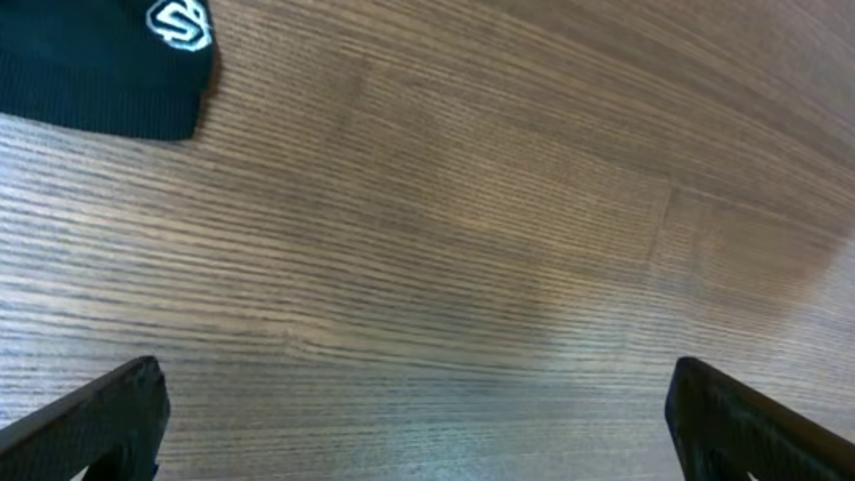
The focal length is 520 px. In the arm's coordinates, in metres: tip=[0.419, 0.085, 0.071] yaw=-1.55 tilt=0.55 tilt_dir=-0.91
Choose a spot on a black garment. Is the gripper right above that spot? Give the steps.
Black garment: at (59, 37)
Where the gripper would land: (305, 268)
Error right in the picture ≈ -0.062 m
Error up in the picture ≈ 0.068 m
Picture right, in the arm's axes = (cos(yaw), sin(yaw)) = (cos(-1.55), sin(-1.55)) = (0.021, -1.000)
Picture up, in the arm's axes = (-sin(yaw), cos(yaw)) = (1.000, 0.021)
Move = error right × picture right + error up × picture up = -0.062 × (0.021, -1.000) + 0.068 × (1.000, 0.021) = (0.067, 0.063) m
Target = tip + move = (0.419, 0.085) + (0.067, 0.063) = (0.486, 0.148) m
Length of the move = √(0.067² + 0.063²) = 0.092 m
Lined up (within 0.02 m)? 0.092 ≥ 0.02, so no
